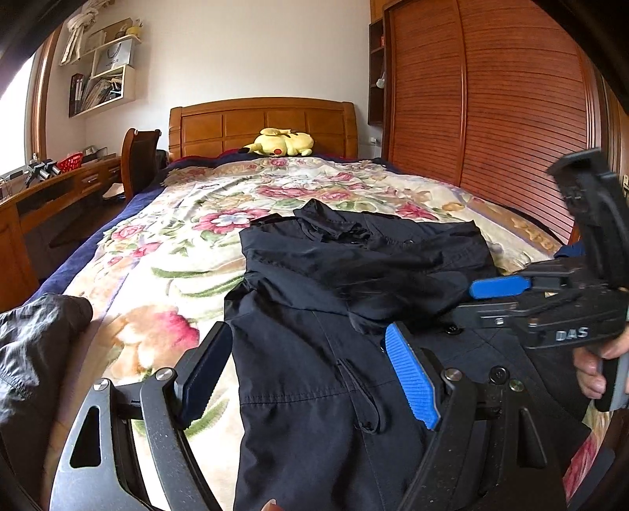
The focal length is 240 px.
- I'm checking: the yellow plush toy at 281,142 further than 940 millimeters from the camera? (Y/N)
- Y
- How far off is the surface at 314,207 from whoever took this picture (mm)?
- Close to 586 millimeters.
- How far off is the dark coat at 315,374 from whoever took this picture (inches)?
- 8.2 inches.
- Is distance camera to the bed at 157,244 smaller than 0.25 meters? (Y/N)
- N
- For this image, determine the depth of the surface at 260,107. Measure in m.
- Close to 1.507 meters.
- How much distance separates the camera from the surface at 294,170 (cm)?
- Around 133.7 centimeters.
